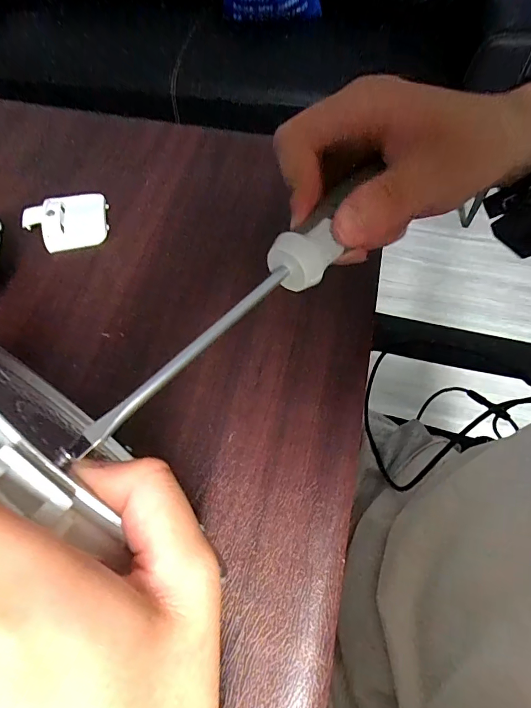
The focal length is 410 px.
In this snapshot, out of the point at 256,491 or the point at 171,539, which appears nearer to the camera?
the point at 171,539

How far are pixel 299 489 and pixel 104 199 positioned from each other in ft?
1.185

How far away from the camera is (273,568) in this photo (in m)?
0.277

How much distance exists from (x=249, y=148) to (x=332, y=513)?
412mm

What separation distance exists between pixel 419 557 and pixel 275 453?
0.166m

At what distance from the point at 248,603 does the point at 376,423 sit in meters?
0.354

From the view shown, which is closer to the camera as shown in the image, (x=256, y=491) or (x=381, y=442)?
(x=256, y=491)

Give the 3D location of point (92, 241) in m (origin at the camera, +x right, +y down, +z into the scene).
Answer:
(-0.179, -0.117, 0.420)

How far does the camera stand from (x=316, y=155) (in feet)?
0.558

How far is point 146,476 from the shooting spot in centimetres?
12.3

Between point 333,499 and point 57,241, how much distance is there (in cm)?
36.2

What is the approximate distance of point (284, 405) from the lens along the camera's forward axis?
0.332 metres

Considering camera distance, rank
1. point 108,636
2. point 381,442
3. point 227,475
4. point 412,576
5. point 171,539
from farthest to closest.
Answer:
point 381,442
point 412,576
point 227,475
point 171,539
point 108,636

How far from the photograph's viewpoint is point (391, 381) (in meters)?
1.099

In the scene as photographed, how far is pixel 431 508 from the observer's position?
365 millimetres

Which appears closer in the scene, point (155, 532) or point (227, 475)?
point (155, 532)

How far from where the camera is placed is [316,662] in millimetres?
253

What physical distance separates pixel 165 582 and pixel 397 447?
0.439 metres

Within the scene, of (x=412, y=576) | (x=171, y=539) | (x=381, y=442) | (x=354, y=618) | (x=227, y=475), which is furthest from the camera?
(x=381, y=442)

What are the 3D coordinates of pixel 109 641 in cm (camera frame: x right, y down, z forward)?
(-3.2, 5.9, 8.3)

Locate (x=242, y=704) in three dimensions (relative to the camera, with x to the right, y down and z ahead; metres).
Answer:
(-0.014, 0.210, 0.242)

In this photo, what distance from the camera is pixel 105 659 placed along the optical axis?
8.2 cm

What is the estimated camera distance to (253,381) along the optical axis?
343 mm
